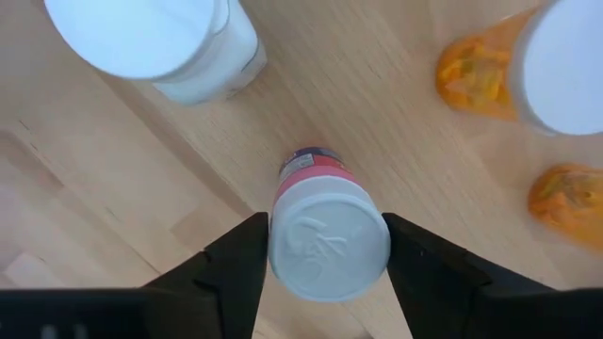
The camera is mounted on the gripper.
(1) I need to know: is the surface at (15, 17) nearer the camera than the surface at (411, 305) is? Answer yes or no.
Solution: no
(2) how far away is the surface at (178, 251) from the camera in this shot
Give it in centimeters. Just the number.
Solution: 34.2
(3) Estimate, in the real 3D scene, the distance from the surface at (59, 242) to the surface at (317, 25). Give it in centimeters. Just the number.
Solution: 36.1
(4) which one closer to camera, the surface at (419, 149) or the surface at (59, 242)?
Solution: surface at (419, 149)
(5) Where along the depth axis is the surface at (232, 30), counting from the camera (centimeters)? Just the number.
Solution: 8.4
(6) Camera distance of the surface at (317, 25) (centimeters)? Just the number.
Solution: 15.6
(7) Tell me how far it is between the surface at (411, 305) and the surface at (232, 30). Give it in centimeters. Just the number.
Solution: 9.1
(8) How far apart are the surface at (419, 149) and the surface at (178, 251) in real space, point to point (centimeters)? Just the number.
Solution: 28.4
